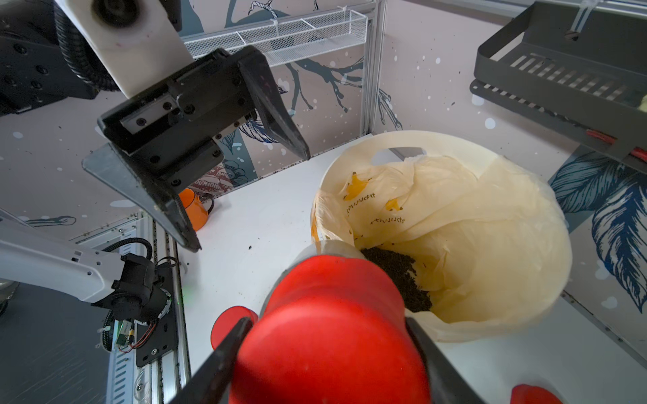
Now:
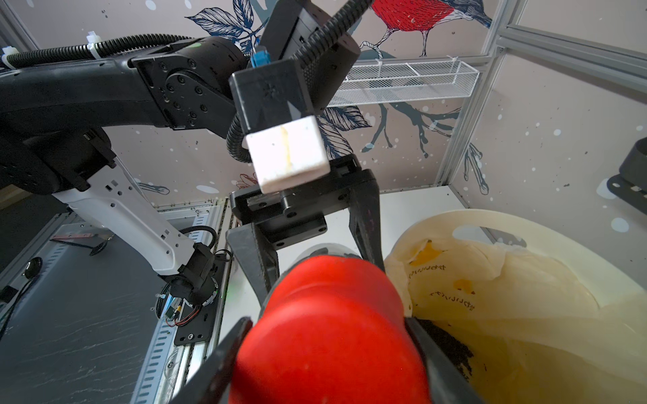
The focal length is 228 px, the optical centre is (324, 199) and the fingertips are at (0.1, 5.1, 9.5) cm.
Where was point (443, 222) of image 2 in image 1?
[360, 153]
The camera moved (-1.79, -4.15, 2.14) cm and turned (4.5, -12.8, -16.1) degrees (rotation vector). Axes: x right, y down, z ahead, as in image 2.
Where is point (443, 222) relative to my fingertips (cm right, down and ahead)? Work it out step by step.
In image 1: (360, 153)
Lens distortion: small, but non-square pixels can throw off triangulation
Estimated depth: about 30.6 cm
Right of the camera: about 16.0 cm
Down from the camera: about 2.9 cm
Offset = (right, down, depth) - fingertips = (16.0, 2.9, 30.6) - (0.1, 5.1, 9.5) = (15.9, -2.2, 21.1) cm
Is that point where the fingertips would close? no
